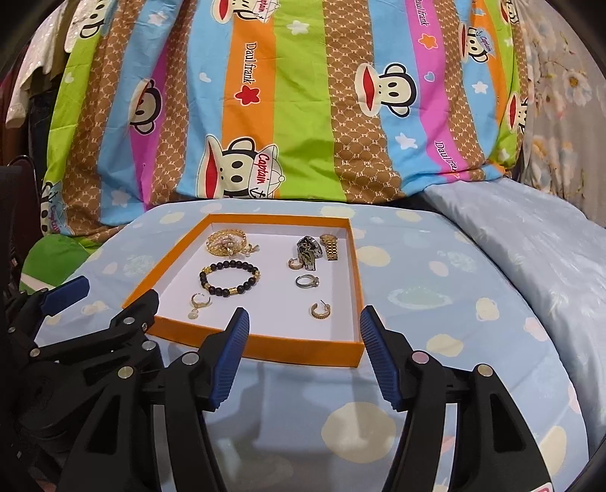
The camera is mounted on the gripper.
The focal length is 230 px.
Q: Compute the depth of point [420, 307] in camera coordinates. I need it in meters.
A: 0.215 m
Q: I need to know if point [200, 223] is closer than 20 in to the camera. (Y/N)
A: Y
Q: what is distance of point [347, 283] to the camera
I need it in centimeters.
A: 24.8 cm
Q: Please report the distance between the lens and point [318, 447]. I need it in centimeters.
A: 11.1 cm
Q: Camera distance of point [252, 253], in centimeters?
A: 29.8 cm
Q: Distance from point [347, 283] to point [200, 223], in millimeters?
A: 219 mm
